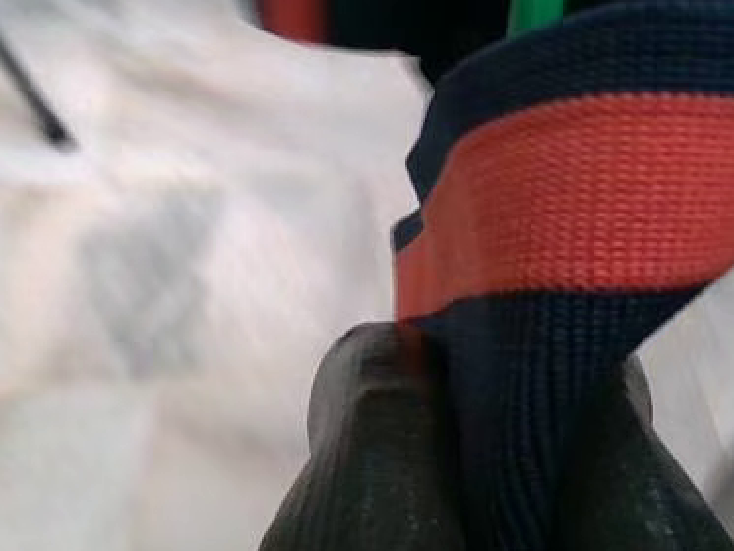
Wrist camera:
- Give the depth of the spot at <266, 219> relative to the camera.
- Roughly 956 mm
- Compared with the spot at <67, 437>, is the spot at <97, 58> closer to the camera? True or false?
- False
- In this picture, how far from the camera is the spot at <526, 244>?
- Roughly 60 mm
